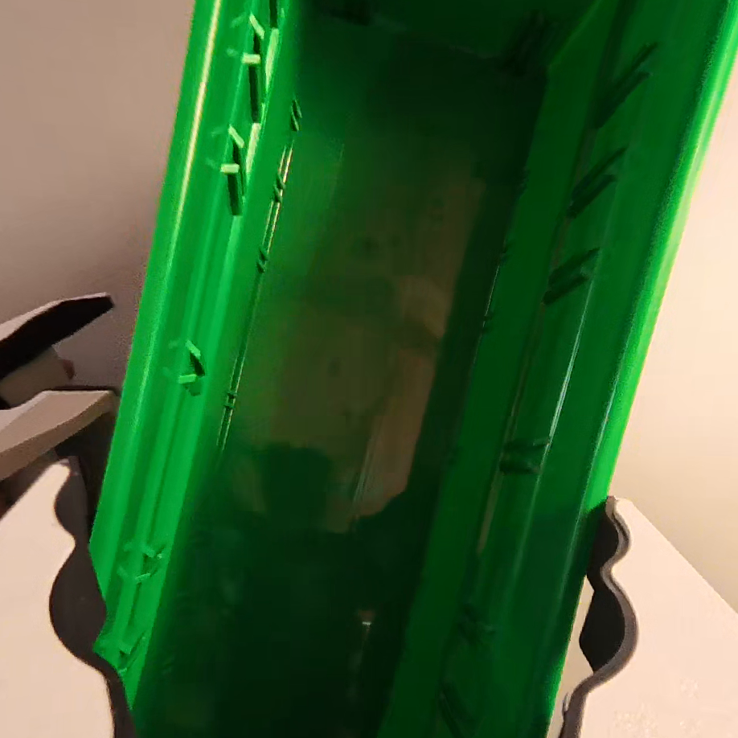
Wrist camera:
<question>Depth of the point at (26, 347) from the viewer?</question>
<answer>Roughly 32.5 cm.</answer>
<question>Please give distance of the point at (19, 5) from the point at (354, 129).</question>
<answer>They're about 29.8 cm apart.</answer>
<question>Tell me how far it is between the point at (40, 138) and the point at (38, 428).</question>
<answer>Close to 22.0 cm.</answer>
